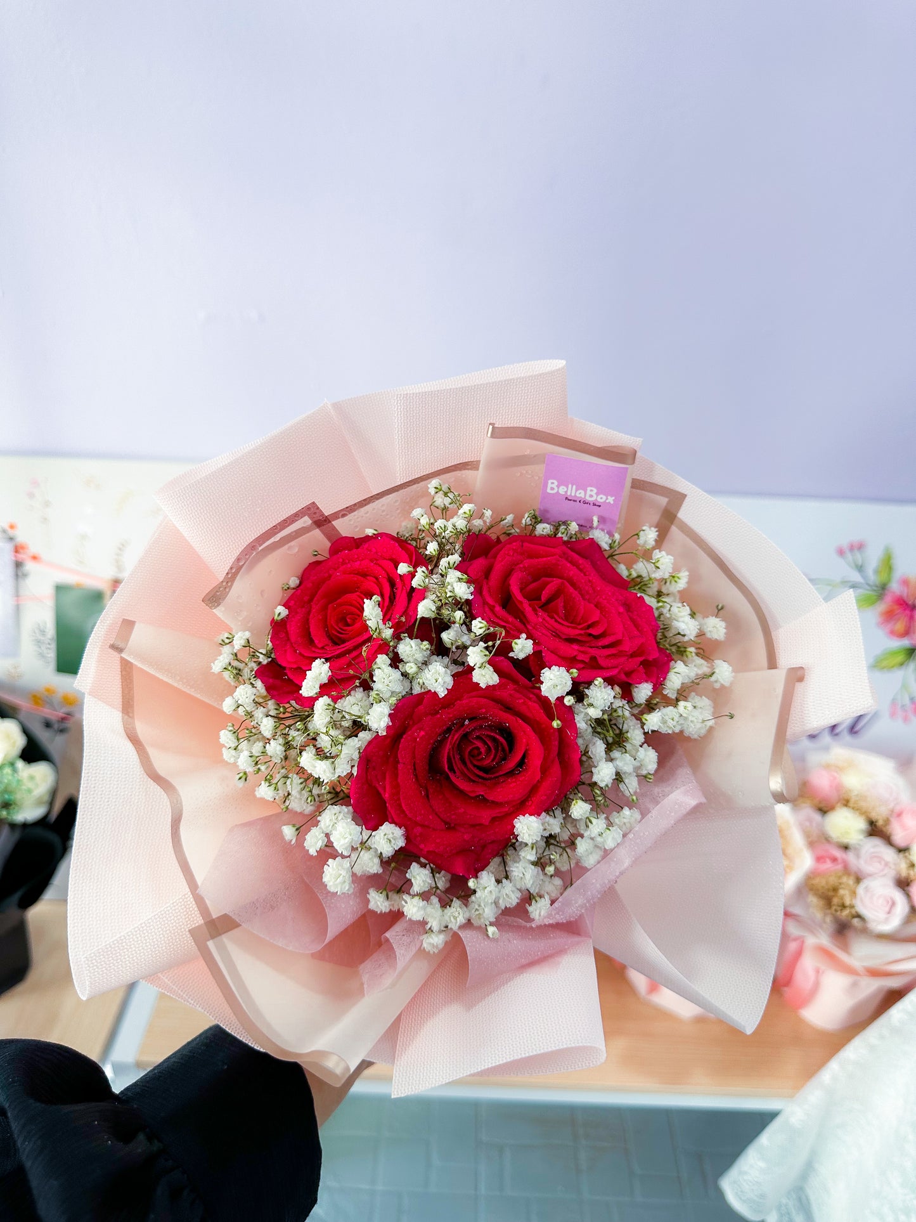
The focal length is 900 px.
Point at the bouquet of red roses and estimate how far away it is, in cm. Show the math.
Position in the image: (444, 736)
Edge pixels: (77, 846), (852, 619)
Apparent size = √((852 − 77)² + (846 − 619)²) = 808 px
True size ≈ 32.9 cm
Depth = focal length × true size / apparent size = 900 × 32.9 / 808 = 36.6 cm
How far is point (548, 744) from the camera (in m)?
0.331
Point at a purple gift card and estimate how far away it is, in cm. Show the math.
Position in the image: (582, 491)
Edge pixels: (541, 484), (622, 500)
Apparent size = √((622 − 541)² + (500 − 484)²) = 83 px
True size ≈ 3.5 cm
Depth = focal length × true size / apparent size = 900 × 3.5 / 83 = 38.0 cm
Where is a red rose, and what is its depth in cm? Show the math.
Position in the image: (468, 768)
Edge pixels: (361, 819), (570, 716)
Apparent size = √((570 − 361)² + (819 − 716)²) = 233 px
True size ≈ 8.6 cm
Depth = focal length × true size / apparent size = 900 × 8.6 / 233 = 33.2 cm
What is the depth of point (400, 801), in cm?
32.9
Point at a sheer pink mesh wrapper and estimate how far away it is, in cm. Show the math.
Position in the image: (271, 905)
Edge pixels: (88, 777), (870, 704)
Apparent size = √((870 − 88)² + (777 − 704)²) = 785 px
True size ≈ 32.6 cm
Depth = focal length × true size / apparent size = 900 × 32.6 / 785 = 37.4 cm
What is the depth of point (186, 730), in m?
0.394
